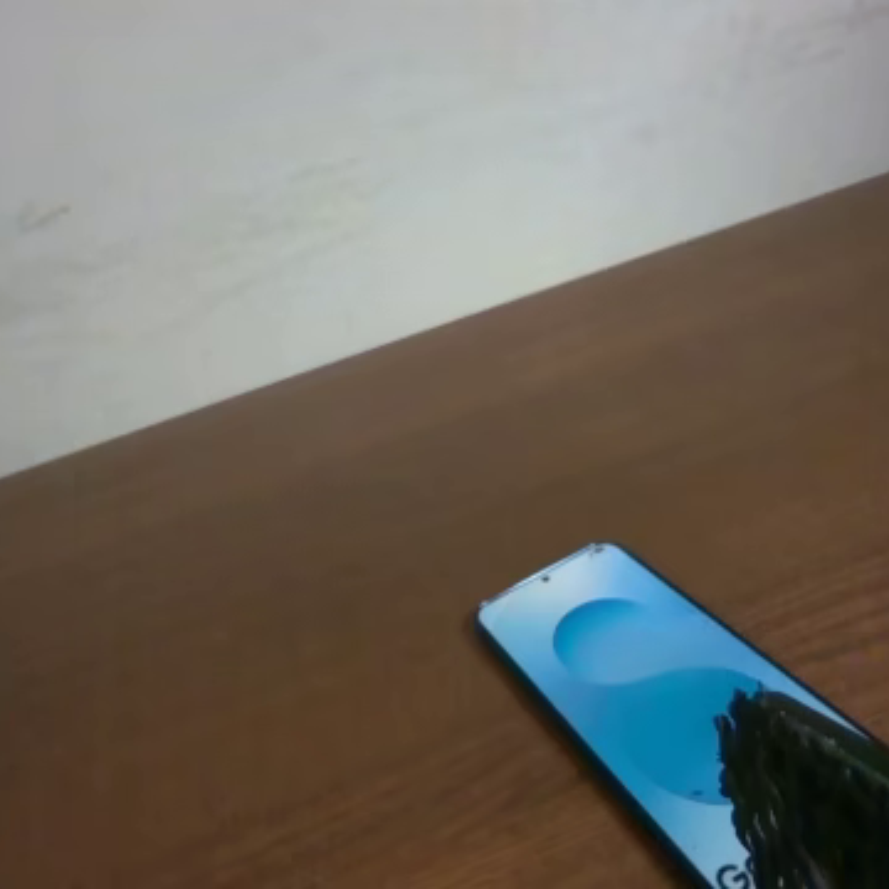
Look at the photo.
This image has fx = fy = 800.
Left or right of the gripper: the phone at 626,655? The phone at 626,655 lies to the gripper's right.
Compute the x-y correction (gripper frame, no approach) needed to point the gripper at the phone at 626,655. Aligning the claw with the phone at 626,655 in gripper coordinates takes 98 millimetres to the right and 135 millimetres down.
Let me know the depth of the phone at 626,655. Seen from the camera, the phone at 626,655 lies at a depth of 307 millimetres.
